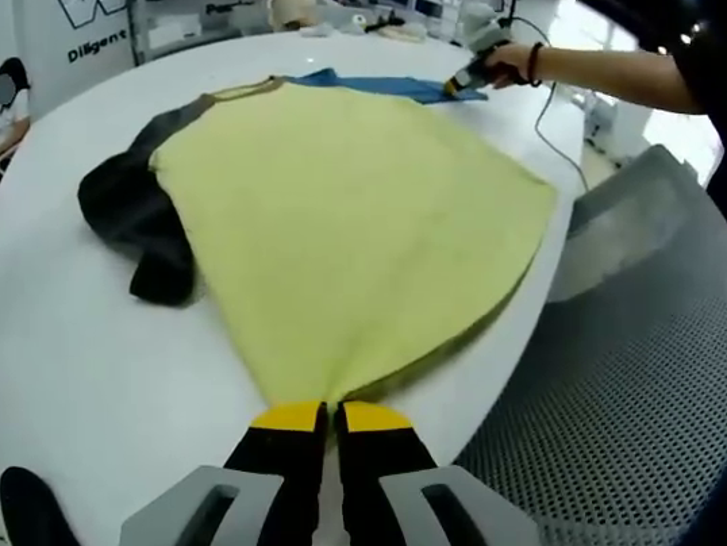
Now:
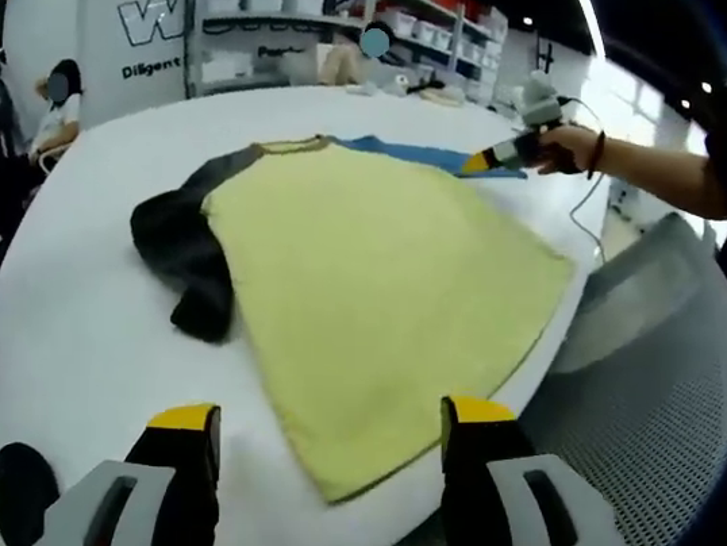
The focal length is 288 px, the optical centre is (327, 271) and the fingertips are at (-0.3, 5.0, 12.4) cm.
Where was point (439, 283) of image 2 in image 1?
[414, 210]
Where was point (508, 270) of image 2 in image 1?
[488, 195]
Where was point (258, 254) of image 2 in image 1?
[215, 203]
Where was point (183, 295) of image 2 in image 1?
[140, 261]
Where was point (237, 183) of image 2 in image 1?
[185, 134]
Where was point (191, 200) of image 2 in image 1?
[138, 160]
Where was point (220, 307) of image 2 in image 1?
[179, 266]
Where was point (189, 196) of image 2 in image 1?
[136, 156]
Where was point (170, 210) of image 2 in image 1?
[118, 174]
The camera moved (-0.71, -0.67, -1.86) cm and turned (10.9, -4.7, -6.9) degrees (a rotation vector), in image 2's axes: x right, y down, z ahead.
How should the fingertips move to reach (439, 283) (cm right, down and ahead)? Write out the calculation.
Match in image 1: (414, 210)
Lens distortion: small
Without the rotation = (414, 210) rotated by (-10.9, 4.7, 6.9) degrees = (442, 277)
Shift in y = 277 - 283 = -6 px, too small to triangulate
Depth ≈ 22.6 cm
Right of the camera ≈ 9.3 cm
Down from the camera ≈ 1.0 cm
Offset = (right, down, depth) - fingertips = (9.3, 1.0, 22.6) - (-0.3, 5.0, 12.4) = (9.6, -4.0, 10.2) cm
Between the fingers? no
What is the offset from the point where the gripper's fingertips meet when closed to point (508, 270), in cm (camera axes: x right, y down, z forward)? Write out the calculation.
Match in image 1: (488, 195)
Lens distortion: too large to triangulate
Depth ≈ 24.9 cm
Right of the camera ≈ 18.3 cm
Down from the camera ≈ 0.0 cm
Offset = (right, down, depth) - fingertips = (18.3, 0.0, 24.9) - (-0.3, 5.0, 12.4) = (18.6, -5.0, 12.5) cm
Between the fingers? no
